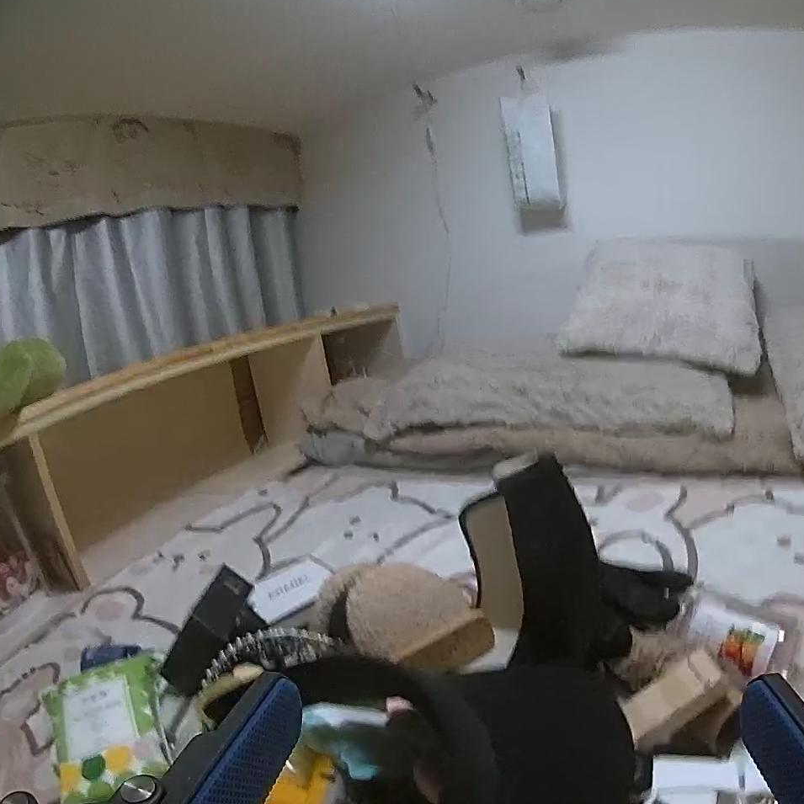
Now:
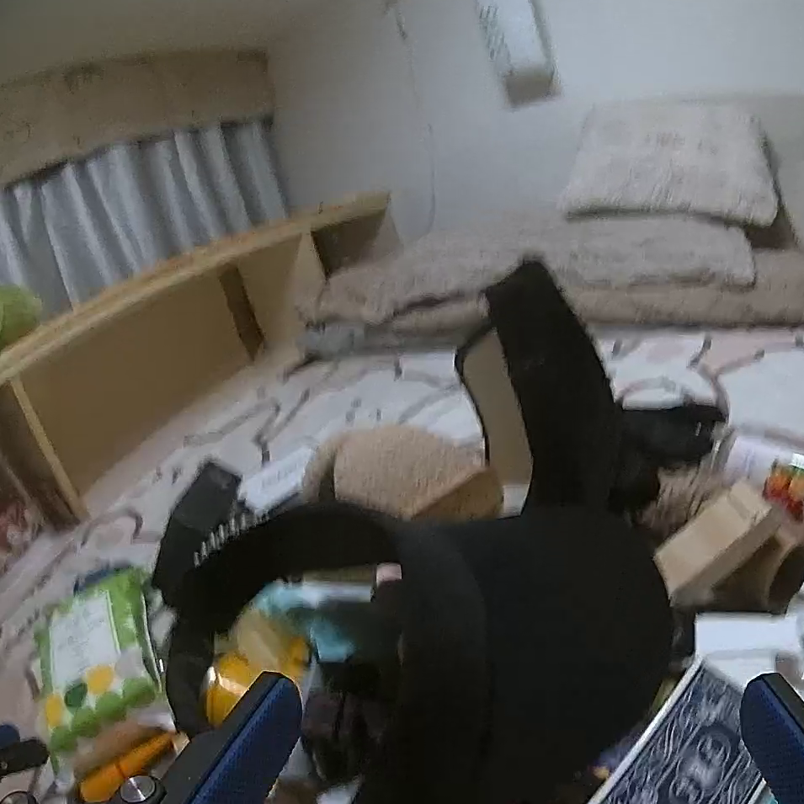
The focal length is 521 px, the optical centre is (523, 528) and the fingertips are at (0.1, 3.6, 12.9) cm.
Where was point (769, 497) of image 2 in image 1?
[723, 659]
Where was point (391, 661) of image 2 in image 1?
[406, 781]
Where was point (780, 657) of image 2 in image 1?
[722, 793]
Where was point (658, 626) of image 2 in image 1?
[624, 764]
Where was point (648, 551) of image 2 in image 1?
[618, 705]
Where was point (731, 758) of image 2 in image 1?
out of view
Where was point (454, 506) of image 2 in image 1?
[451, 645]
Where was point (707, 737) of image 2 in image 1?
out of view
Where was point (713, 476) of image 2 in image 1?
[678, 637]
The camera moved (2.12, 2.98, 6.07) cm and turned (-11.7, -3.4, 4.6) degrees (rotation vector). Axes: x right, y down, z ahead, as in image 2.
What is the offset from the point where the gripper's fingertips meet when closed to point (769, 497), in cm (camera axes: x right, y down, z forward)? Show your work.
In image 1: (723, 659)
Lens distortion: too large to triangulate
Depth by eye ≈ 30.7 cm
Right of the camera ≈ 15.7 cm
Down from the camera ≈ -2.0 cm
From the fingertips = (right, down, depth) - fingertips = (15.7, -2.0, 30.7) - (0.1, 3.6, 12.9) = (15.6, -5.6, 17.8) cm
Between the fingers? no
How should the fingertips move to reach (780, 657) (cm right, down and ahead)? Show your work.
In image 1: (722, 793)
Lens distortion: too large to triangulate
Depth by eye ≈ 23.1 cm
Right of the camera ≈ 12.8 cm
Down from the camera ≈ 6.4 cm
From the fingertips = (right, down, depth) - fingertips = (12.8, 6.4, 23.1) - (0.1, 3.6, 12.9) = (12.7, 2.8, 10.2) cm
Between the fingers? no
